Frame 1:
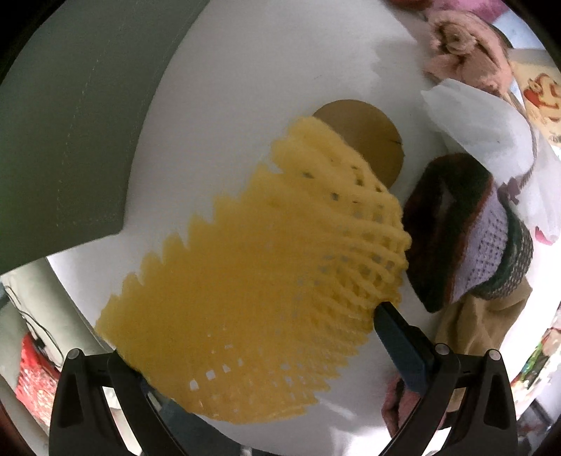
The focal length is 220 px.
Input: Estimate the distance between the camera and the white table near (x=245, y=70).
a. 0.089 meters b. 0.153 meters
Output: a
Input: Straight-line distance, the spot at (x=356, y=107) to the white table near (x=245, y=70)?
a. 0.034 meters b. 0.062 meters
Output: b
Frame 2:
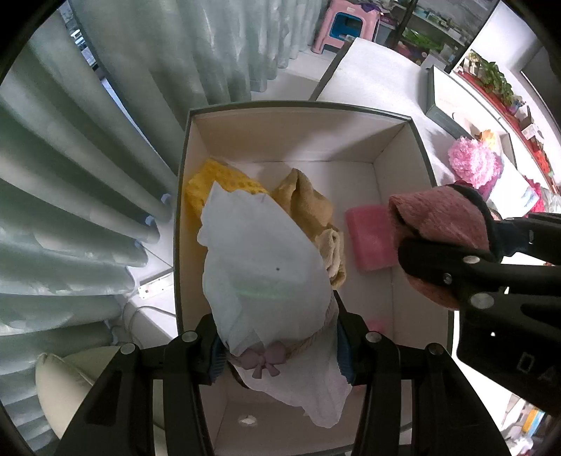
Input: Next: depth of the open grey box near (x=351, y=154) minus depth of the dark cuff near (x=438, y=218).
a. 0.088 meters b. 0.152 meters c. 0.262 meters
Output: b
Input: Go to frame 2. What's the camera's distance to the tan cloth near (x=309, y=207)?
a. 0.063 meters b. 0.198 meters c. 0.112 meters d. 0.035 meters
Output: b
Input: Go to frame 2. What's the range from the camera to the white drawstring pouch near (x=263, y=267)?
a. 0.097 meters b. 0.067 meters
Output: b
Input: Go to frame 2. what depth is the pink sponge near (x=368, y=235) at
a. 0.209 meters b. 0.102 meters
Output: a
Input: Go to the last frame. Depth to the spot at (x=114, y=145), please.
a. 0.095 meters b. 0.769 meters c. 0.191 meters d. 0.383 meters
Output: d
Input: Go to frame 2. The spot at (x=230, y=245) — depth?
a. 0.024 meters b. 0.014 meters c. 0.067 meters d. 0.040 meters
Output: c
